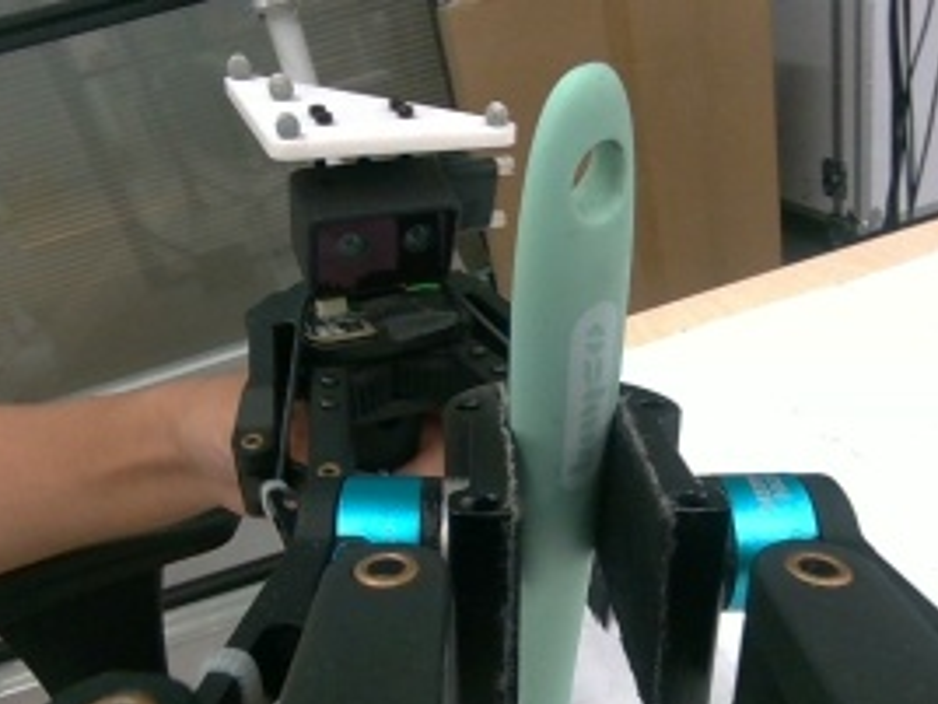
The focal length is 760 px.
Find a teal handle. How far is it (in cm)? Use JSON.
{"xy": [575, 225], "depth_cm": 8.1}
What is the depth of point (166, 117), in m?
2.225
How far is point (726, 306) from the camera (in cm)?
61.7
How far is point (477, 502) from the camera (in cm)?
7.8
